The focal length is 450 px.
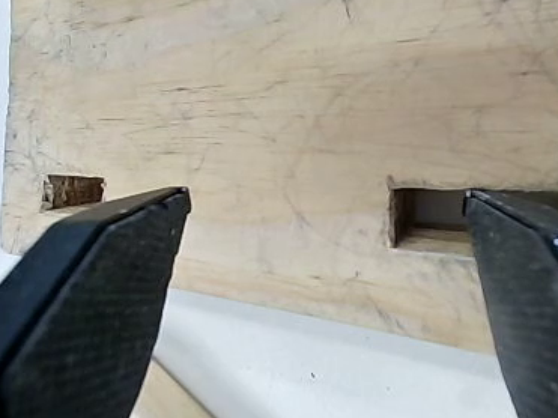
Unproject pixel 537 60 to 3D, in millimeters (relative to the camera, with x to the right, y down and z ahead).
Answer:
(54, -31, 89)

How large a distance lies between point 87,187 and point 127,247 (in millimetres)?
114

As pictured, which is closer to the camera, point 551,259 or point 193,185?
point 551,259

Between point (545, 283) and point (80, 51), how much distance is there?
0.587 feet

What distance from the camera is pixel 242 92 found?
13.5 centimetres

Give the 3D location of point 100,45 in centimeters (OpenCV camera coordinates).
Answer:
(-6.5, -6.1, 17.5)

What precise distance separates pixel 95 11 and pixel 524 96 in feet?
0.51

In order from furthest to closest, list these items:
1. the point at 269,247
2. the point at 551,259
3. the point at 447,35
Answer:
the point at 269,247 > the point at 447,35 > the point at 551,259

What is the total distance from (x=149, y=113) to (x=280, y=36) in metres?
0.06

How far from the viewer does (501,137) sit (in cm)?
9.3

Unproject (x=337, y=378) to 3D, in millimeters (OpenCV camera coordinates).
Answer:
(18, 51, 140)

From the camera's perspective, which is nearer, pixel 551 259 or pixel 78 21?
pixel 551 259

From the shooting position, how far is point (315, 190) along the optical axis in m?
0.12

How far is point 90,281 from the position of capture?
2.67 inches

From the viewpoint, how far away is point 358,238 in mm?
114

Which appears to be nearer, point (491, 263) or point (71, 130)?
point (491, 263)

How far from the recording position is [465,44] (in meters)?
0.10

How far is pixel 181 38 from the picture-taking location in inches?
5.91

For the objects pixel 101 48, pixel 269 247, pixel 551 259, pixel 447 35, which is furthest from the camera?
pixel 101 48

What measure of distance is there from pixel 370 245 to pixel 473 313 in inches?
1.12

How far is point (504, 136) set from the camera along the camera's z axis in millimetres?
93

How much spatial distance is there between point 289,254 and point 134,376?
5.5cm

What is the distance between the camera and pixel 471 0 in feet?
0.31
